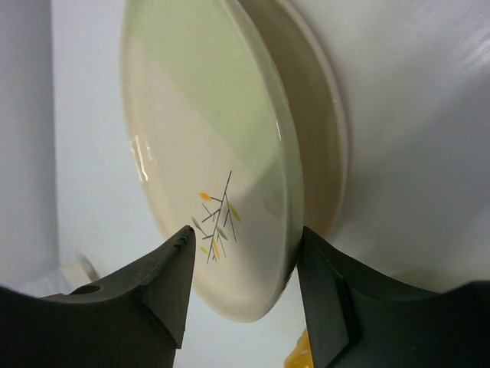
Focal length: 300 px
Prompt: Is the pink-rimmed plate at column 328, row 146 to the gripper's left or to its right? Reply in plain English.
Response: That's right.

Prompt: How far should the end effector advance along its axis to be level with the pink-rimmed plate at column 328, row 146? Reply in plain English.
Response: Looks like 0.041 meters.

